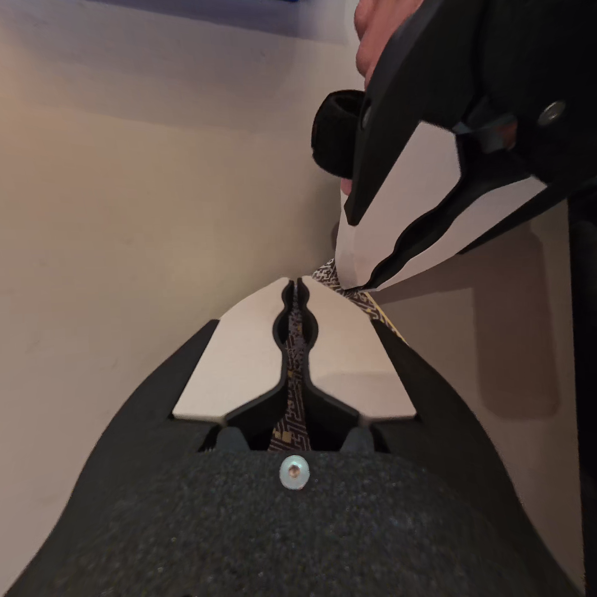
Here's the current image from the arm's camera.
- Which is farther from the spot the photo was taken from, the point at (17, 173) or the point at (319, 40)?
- The point at (319, 40)
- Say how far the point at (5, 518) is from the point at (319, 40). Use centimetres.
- Roughly 34.9 cm
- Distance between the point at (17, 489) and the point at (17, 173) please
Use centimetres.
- Roughly 18.0 cm
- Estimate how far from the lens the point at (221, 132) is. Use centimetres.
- Roughly 16.9 cm
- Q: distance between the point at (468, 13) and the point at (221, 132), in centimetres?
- Roughly 15.3 cm
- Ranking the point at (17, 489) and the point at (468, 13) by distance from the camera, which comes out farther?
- The point at (17, 489)
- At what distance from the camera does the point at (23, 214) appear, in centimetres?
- Roughly 15.1 cm
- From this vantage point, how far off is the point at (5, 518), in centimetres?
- Roughly 12.6 cm
